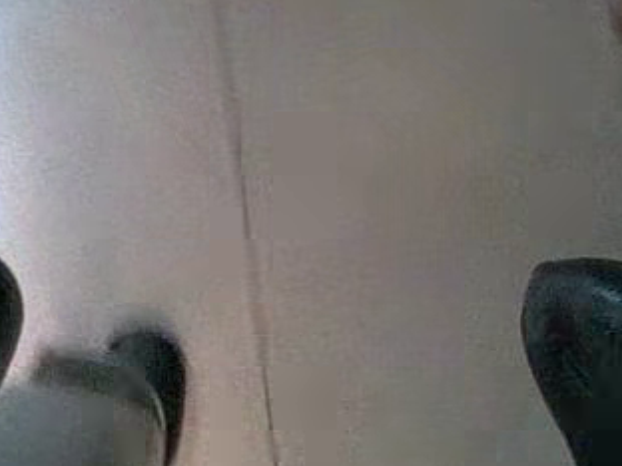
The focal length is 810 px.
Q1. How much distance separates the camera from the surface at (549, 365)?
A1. 0.100 m

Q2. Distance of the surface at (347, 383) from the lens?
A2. 0.661 m

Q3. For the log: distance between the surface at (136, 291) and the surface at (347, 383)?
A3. 0.185 m

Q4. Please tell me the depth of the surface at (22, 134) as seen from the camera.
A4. 0.607 m

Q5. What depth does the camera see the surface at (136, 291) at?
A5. 0.629 m

